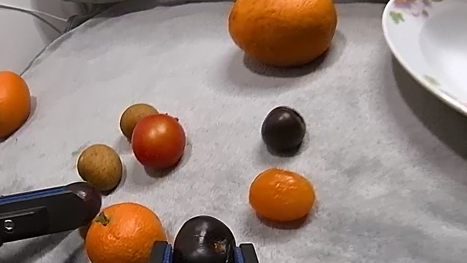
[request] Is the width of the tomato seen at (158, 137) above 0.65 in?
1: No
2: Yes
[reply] 2: Yes
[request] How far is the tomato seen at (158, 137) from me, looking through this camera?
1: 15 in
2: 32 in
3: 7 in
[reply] 3: 7 in
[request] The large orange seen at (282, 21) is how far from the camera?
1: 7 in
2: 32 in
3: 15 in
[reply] 1: 7 in
